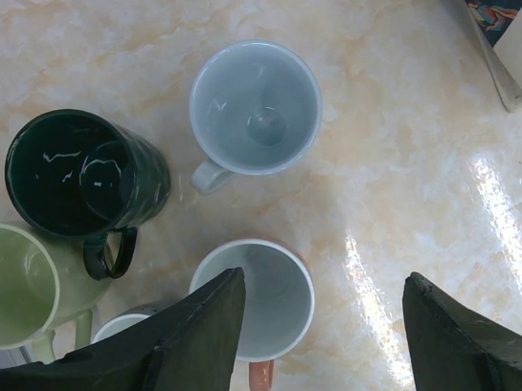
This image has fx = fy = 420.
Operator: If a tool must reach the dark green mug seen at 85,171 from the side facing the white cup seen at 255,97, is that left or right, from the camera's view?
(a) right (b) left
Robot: a
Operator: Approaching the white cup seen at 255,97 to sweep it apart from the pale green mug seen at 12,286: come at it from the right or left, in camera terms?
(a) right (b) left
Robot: b
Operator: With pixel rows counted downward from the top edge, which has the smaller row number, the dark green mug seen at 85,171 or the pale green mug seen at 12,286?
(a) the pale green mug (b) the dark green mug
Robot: b
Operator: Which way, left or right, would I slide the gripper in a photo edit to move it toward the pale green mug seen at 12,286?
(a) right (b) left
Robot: b
